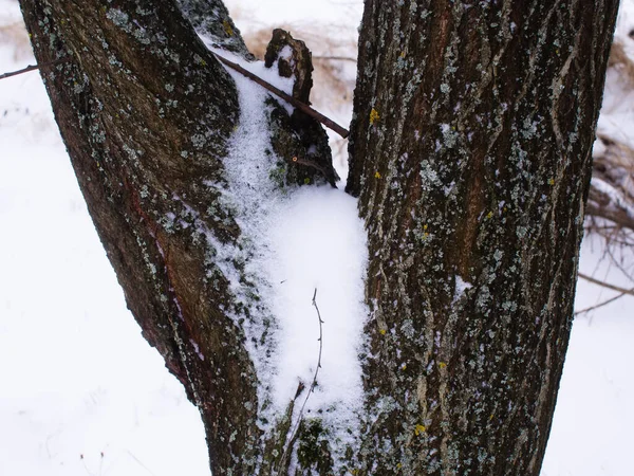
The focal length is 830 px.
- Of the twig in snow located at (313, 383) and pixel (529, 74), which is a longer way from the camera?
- The twig in snow located at (313, 383)
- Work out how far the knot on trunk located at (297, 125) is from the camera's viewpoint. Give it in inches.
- 38.0 in
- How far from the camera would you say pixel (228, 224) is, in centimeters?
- 90.7 cm
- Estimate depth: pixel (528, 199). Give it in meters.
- 0.825 m
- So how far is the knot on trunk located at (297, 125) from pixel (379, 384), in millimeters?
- 310 mm
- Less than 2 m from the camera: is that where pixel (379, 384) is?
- Yep
